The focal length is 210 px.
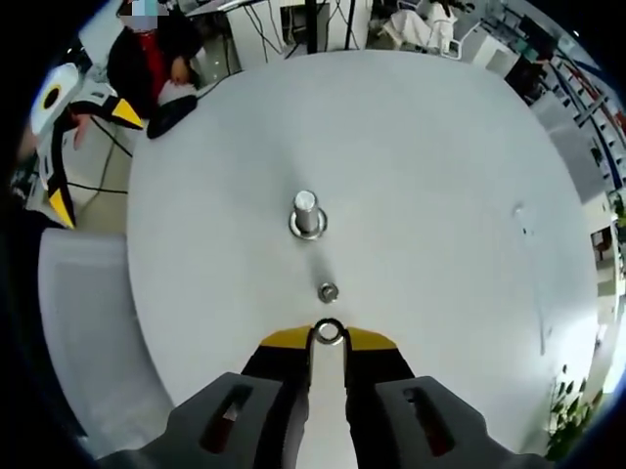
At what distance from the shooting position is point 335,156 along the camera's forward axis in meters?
0.23

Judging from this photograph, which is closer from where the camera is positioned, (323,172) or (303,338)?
(303,338)

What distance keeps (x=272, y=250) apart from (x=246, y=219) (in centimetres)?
4.5

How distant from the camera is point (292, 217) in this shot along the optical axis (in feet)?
0.64

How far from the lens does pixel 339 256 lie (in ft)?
0.67

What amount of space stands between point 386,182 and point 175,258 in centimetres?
26.4

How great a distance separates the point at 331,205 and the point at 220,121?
0.704ft

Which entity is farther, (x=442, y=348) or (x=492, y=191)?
(x=492, y=191)

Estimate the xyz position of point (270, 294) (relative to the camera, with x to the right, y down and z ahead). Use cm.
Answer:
(-4.8, 5.5, 19.5)

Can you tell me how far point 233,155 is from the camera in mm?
233

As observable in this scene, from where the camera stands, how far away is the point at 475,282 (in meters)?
0.20

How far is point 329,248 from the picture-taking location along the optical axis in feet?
0.68

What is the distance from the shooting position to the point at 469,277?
20.0 centimetres

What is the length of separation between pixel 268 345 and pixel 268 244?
137mm

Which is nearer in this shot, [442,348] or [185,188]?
[442,348]

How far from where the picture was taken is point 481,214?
0.22 meters

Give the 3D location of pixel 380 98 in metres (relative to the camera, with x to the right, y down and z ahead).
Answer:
(0.095, -0.222, 0.264)
